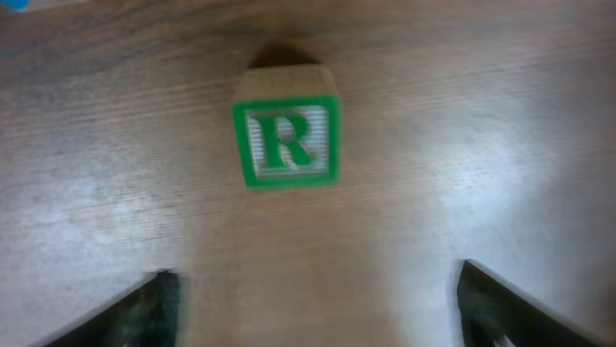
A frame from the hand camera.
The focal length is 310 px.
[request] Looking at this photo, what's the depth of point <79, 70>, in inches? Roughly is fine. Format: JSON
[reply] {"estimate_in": 4}
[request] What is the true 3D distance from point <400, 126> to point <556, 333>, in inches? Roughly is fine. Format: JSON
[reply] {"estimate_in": 3}
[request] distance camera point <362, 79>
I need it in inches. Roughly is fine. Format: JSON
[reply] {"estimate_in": 4}
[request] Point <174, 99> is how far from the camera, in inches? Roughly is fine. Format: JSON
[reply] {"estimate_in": 5}
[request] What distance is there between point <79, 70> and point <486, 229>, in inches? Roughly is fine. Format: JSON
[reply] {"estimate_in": 7}
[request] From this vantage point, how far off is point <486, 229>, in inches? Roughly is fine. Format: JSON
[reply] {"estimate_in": 6}
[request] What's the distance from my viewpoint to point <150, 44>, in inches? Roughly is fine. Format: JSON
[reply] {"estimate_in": 4}
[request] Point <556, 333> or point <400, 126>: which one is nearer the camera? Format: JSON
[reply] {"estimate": "point <556, 333>"}
